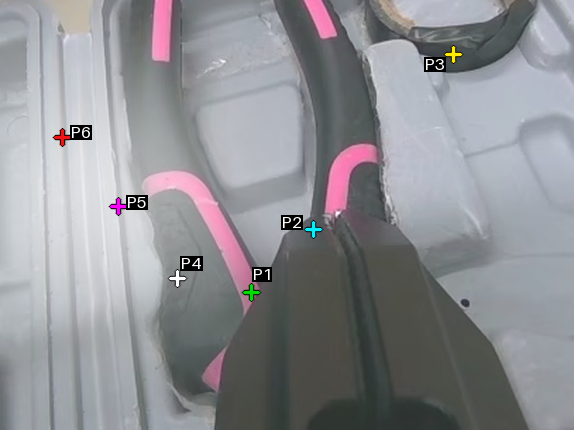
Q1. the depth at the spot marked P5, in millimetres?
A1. about 124 mm

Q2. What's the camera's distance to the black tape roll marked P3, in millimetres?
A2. about 133 mm

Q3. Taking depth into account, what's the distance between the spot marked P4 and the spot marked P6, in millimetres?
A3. about 48 mm

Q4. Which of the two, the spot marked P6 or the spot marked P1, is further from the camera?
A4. the spot marked P6

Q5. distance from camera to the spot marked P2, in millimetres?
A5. about 95 mm

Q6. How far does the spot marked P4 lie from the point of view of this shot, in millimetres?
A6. about 112 mm

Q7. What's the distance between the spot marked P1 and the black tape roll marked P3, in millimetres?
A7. about 76 mm

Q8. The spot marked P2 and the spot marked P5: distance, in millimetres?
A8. about 51 mm

